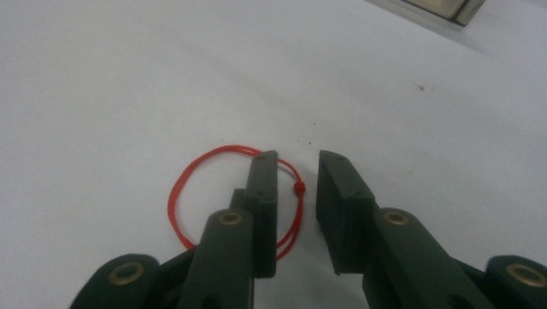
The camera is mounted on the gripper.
The picture puts the surface at 507,254 at a depth of 0.106 meters.
Checking the surface at 252,206 against the surface at 462,241, the farther from the camera turns out to be the surface at 462,241.
Measured from the camera, the surface at 227,130 is 0.127 meters away.
From the viewpoint of this photo, the surface at 145,59 is 0.143 meters away.
The surface at 329,295 has a depth from the camera of 0.102 meters.
Seen from the camera, the surface at 112,138 lies at a depth of 0.127 meters.
